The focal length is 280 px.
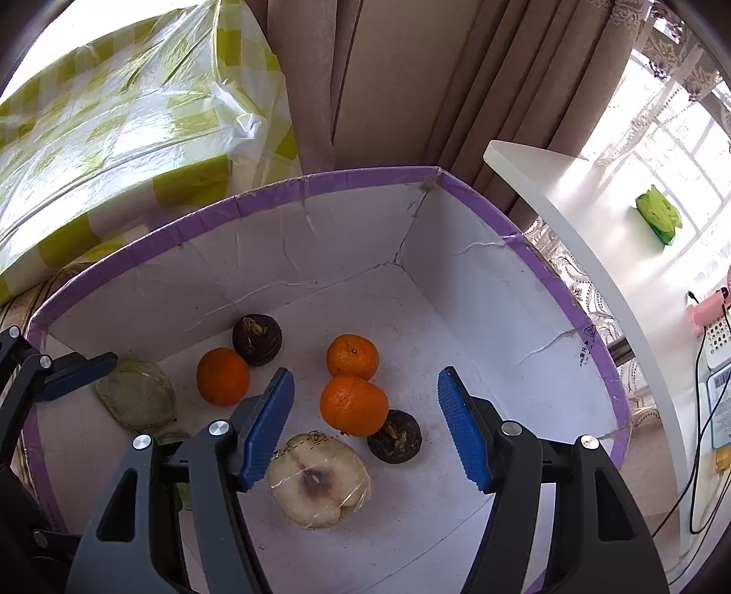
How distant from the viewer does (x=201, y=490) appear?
0.04 meters

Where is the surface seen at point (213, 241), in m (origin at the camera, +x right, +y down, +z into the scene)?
(-0.089, -0.036, 0.142)

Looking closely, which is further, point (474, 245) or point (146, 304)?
point (474, 245)

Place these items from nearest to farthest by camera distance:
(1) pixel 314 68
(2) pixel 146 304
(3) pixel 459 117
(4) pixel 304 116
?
(2) pixel 146 304 < (1) pixel 314 68 < (4) pixel 304 116 < (3) pixel 459 117

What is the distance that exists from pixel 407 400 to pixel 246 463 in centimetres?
16.9

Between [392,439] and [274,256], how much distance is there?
0.15 m

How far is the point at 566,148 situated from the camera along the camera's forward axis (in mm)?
400

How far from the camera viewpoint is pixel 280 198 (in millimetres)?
150

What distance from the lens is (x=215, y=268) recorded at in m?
0.16

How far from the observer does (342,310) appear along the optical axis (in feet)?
0.80

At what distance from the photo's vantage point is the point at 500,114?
1.533 feet

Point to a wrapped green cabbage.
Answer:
[137,400]

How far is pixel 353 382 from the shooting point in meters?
0.17

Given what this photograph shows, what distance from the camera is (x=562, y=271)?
840 millimetres

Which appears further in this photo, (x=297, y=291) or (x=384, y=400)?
(x=297, y=291)

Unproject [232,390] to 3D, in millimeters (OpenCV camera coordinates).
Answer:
(-89, 58, 164)

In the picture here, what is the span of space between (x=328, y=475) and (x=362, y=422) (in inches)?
1.58

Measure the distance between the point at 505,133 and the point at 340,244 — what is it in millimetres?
529
